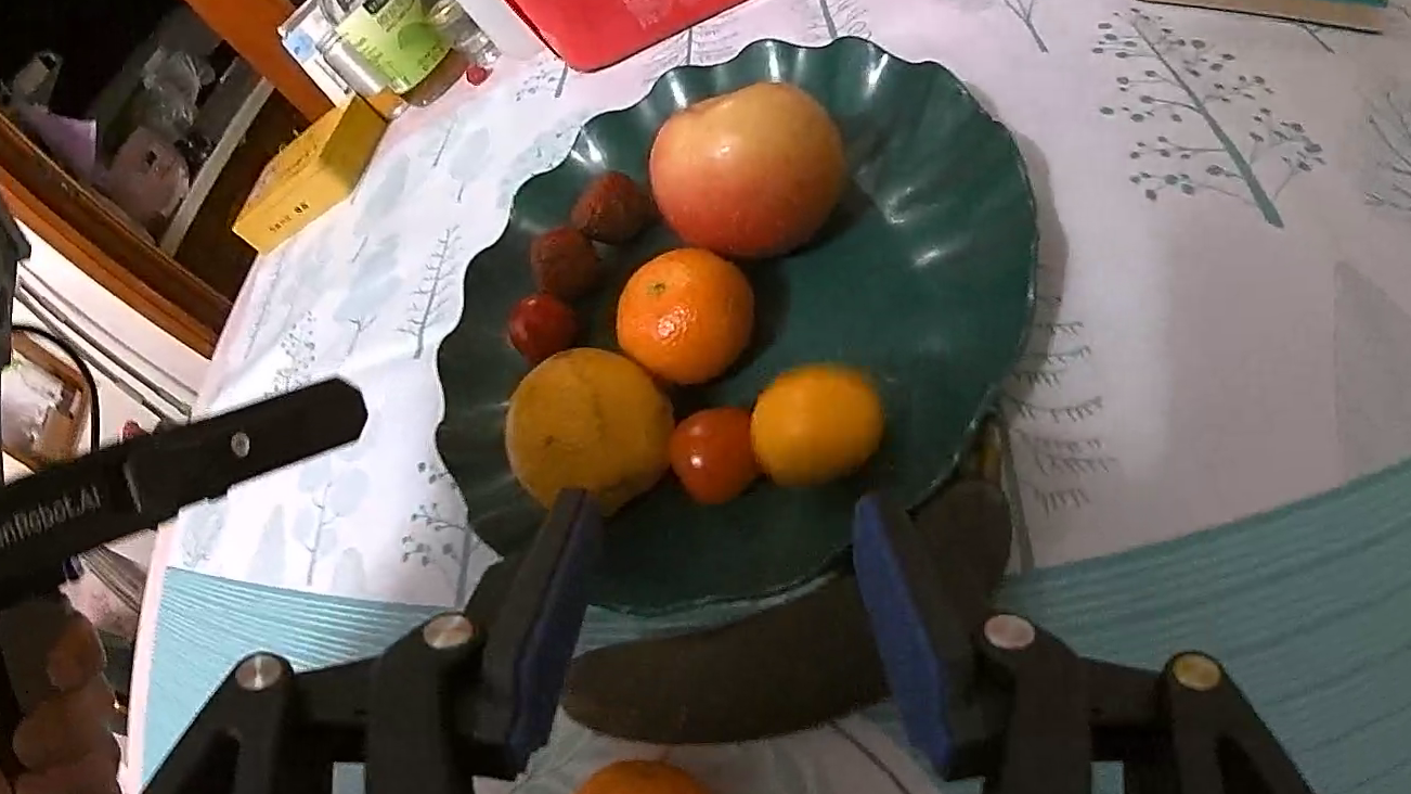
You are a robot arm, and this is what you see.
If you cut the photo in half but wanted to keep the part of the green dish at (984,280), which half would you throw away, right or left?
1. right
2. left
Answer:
2
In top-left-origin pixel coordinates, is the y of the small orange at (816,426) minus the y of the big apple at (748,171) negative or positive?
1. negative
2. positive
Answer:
2
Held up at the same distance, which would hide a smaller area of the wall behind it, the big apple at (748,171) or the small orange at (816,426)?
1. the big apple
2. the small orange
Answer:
2
